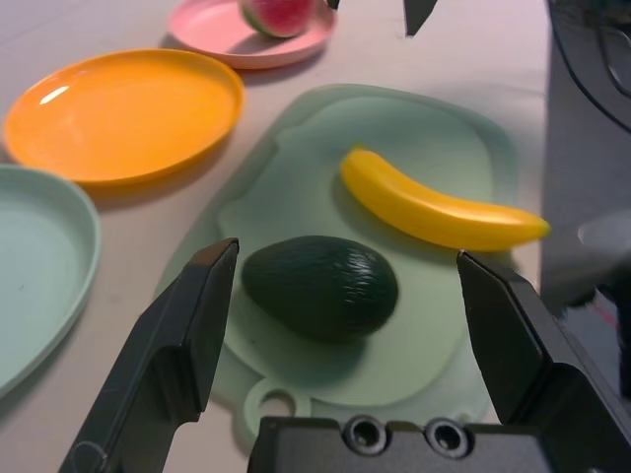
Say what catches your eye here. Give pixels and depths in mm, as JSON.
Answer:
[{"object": "watermelon", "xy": [279, 15], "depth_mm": 418}, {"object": "pink plate", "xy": [213, 25], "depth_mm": 470}]

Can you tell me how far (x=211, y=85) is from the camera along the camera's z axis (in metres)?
0.389

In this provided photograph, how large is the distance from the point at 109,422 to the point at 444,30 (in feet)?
1.797

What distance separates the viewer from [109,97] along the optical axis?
37.6 cm

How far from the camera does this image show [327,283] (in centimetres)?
18.6

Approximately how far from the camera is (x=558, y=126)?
1.510m

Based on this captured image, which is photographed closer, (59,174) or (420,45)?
(59,174)

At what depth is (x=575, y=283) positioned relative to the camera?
480 millimetres

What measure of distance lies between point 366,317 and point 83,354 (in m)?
0.168

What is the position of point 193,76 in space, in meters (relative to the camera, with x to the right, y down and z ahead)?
(-0.124, -0.167, 0.397)

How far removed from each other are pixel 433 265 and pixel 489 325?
0.165m

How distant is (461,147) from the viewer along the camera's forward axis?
1.125ft

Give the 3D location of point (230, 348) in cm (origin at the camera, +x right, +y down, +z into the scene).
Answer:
(-5.0, 6.4, 22.8)

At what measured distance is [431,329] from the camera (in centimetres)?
23.4

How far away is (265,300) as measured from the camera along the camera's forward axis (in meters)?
0.207

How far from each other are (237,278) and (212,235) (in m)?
0.044

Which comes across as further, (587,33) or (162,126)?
(587,33)
